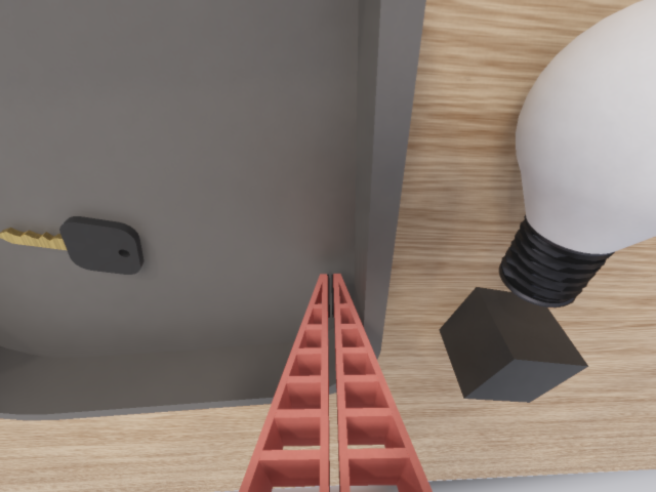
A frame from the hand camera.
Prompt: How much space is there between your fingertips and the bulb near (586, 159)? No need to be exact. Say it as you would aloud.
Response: nine centimetres

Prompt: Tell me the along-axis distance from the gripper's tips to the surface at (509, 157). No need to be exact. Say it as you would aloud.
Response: one centimetre

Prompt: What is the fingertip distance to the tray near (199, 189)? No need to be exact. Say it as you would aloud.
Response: six centimetres

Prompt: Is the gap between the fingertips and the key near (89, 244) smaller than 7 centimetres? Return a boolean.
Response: false

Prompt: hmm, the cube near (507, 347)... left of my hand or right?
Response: right

